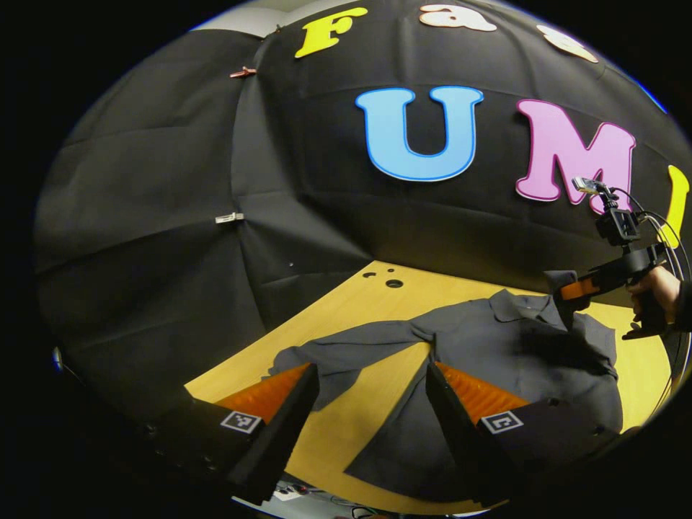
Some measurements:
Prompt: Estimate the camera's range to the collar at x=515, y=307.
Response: 0.478 metres

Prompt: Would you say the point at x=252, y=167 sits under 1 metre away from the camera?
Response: Yes

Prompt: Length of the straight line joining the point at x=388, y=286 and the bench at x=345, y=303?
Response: 0.150 metres

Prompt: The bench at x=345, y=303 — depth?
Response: 0.598 metres

